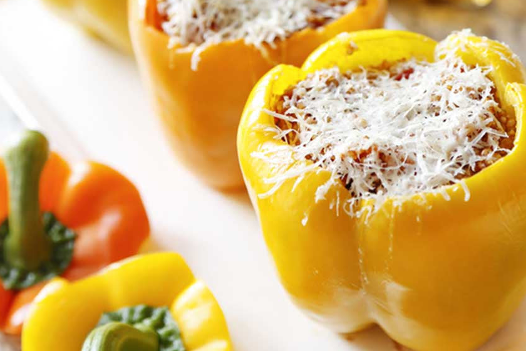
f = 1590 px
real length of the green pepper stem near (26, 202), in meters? 0.041
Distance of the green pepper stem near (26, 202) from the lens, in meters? 0.468
